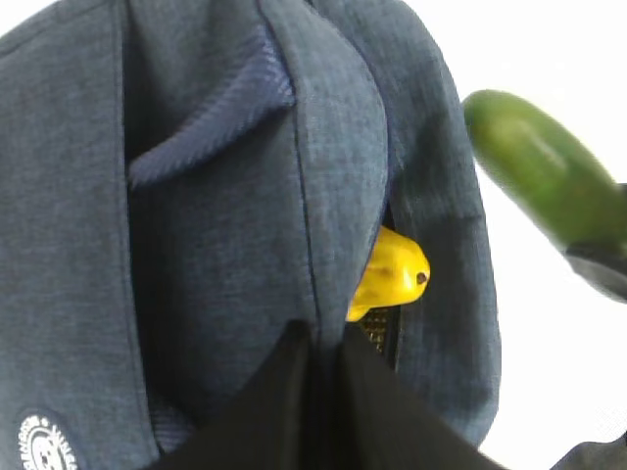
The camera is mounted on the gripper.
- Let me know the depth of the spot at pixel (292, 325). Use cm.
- approx. 11.3 cm
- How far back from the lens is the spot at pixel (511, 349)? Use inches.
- approx. 16.1 in
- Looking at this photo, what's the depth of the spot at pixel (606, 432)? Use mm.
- approx. 413 mm
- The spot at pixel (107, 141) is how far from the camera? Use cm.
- approx. 12.5 cm
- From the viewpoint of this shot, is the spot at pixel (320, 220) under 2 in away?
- no
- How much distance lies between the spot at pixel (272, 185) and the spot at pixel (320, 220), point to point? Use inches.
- approx. 0.5 in
